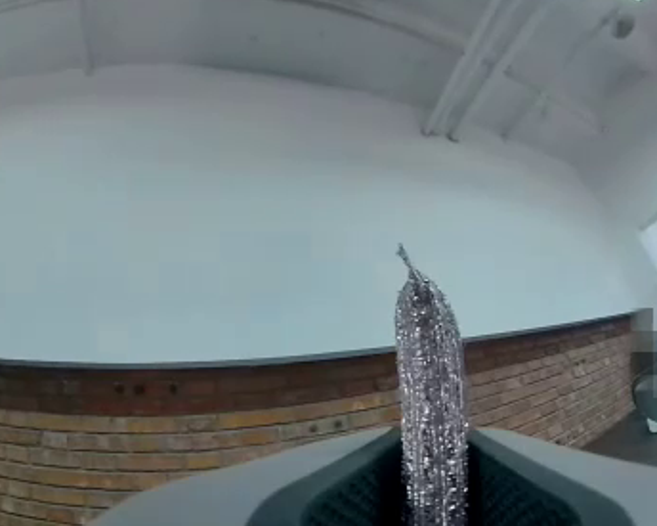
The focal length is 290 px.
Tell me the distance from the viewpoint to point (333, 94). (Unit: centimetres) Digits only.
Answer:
177.9
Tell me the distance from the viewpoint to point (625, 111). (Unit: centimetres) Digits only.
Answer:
170.5
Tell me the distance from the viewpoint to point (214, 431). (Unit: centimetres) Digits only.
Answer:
87.1
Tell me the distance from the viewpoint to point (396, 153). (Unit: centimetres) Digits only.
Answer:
158.6
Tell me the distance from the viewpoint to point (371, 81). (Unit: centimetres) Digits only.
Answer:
184.9
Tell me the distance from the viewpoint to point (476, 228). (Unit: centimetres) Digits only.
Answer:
141.0
